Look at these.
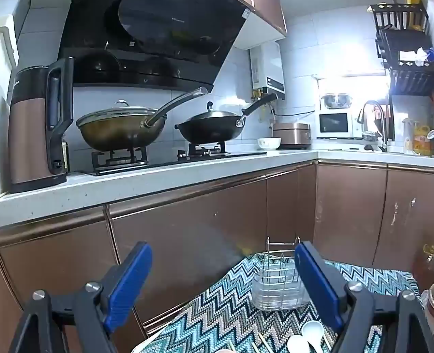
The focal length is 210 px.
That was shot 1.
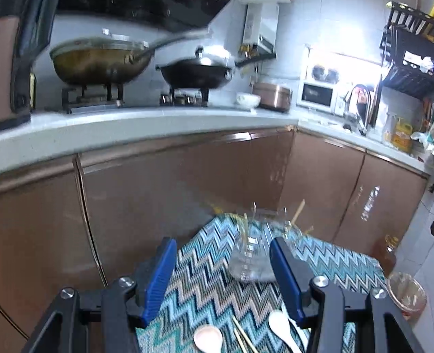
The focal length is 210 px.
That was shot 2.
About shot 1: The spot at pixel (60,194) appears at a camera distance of 29.6 cm.
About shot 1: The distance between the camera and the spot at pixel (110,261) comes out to 36.7 cm.
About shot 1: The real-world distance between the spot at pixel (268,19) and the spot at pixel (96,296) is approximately 147.5 cm.
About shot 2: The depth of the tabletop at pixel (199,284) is 42.2 cm.
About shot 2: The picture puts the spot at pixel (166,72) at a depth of 74.2 cm.
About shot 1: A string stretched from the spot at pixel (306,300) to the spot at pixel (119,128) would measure 68.4 cm.
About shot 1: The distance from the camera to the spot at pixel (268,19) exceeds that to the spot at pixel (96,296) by 96.1 cm.
